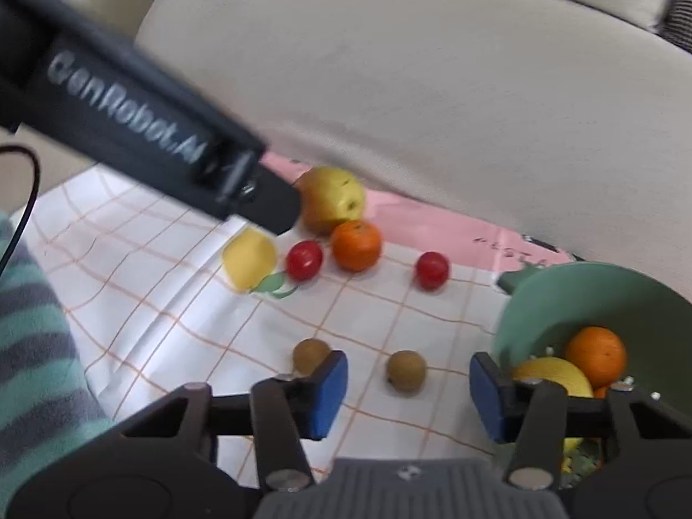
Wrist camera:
**Set the gripper width for the small brown fruit at [405, 368]: how wide is it, in inches? No need to be exact. Spell it out.**
One inch.

**what's the real distance the small brown fruit at [405, 368] to the orange at [596, 350]
Measure in inches. No need to be exact. Spell it out.**
Six inches.

**Find the distance between the orange at [596, 350] and the camera. Measure in inches. No need to be exact. Spell it out.**
Eleven inches.

